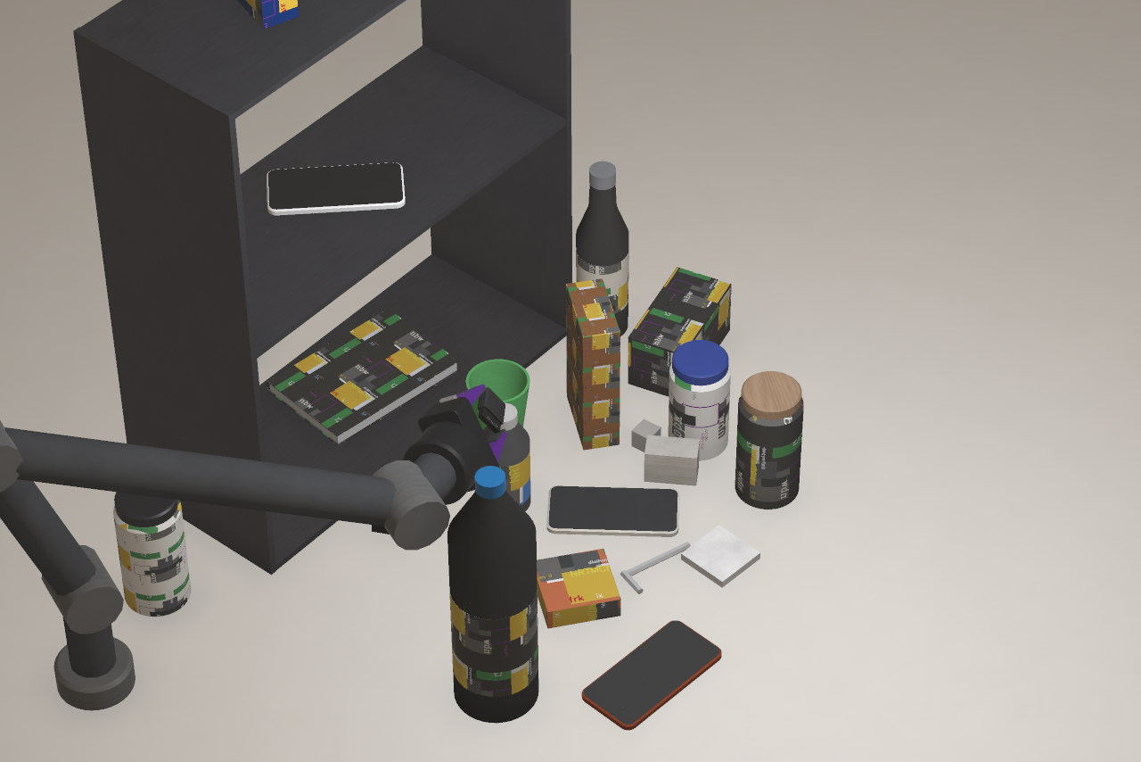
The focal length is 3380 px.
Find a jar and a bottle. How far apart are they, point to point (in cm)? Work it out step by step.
Jar: at (151, 553), depth ≈ 351.0 cm
Bottle: at (493, 603), depth ≈ 335.0 cm
Gap across the image ≈ 36.0 cm
Depth gap = 351.0 - 335.0 = 16.0 cm
Distance = √(gap across the image² + depth gap²) = √(36.0² + 16.0²) = 39.4 cm
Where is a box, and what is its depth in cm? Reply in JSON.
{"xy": [577, 589], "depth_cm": 357.2}
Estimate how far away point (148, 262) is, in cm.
344.4
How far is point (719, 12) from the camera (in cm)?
435.9
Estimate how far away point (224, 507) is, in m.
3.615
